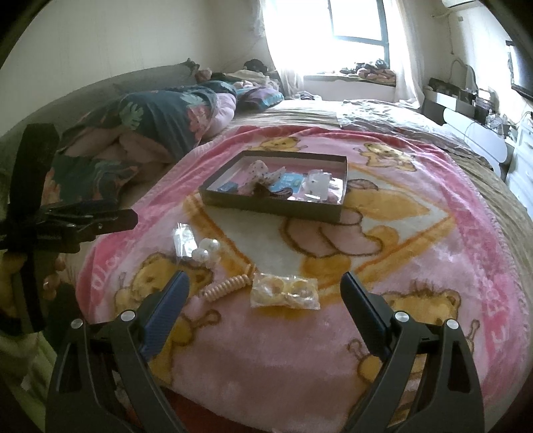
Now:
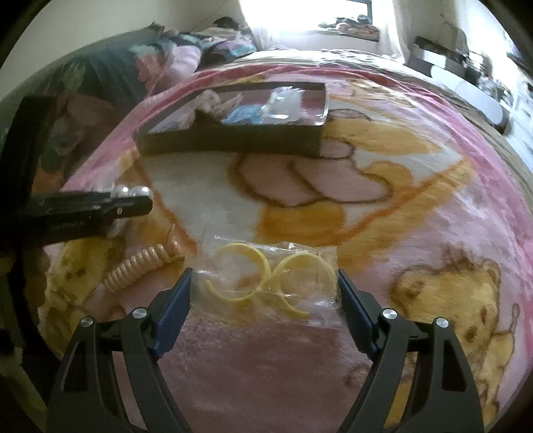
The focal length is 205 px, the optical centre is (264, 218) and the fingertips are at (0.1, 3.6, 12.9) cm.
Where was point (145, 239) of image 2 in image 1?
[228, 270]
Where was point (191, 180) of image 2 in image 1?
[254, 235]
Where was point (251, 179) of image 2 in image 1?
[295, 237]
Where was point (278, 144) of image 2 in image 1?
[313, 214]
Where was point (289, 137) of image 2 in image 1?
[319, 210]
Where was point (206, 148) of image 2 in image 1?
[261, 211]
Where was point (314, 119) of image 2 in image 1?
[337, 197]
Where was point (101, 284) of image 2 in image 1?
[195, 296]
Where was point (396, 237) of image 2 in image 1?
[380, 276]
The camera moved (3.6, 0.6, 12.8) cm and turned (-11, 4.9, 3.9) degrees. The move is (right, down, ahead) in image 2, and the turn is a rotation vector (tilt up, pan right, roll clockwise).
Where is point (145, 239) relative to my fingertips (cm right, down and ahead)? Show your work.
In image 1: (228, 270)
Lens distortion: too large to triangulate
Depth by eye: about 16.8 cm
Right of the camera: about -11.1 cm
Down from the camera: about 1.9 cm
Offset = (right, down, depth) - fingertips = (-11.1, 1.9, 16.8) - (0.1, 3.6, 12.9) = (-11.2, -1.7, 3.9) cm
Between the fingers? no
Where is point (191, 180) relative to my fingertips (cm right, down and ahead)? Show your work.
In image 1: (254, 235)
Lens distortion: too large to triangulate
Depth by eye: about 22.0 cm
Right of the camera: about -8.3 cm
Down from the camera: about -4.4 cm
Offset = (right, down, depth) - fingertips = (-8.3, -4.4, 22.0) - (0.1, 3.6, 12.9) = (-8.4, -8.0, 9.1) cm
Between the fingers? no
